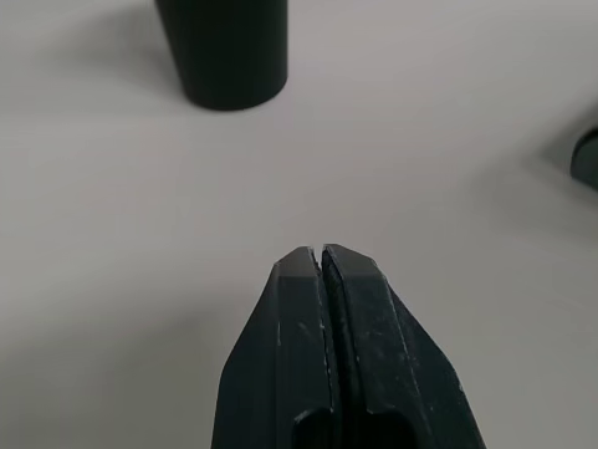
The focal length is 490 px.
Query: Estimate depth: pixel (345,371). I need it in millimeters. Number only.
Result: 65
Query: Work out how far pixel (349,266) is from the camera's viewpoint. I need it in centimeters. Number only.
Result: 8.1
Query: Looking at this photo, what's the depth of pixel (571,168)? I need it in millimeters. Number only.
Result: 208
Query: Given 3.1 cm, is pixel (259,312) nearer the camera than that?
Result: No.
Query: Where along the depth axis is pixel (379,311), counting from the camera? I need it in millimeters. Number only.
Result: 72
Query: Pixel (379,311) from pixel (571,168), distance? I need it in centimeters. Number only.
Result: 17.4
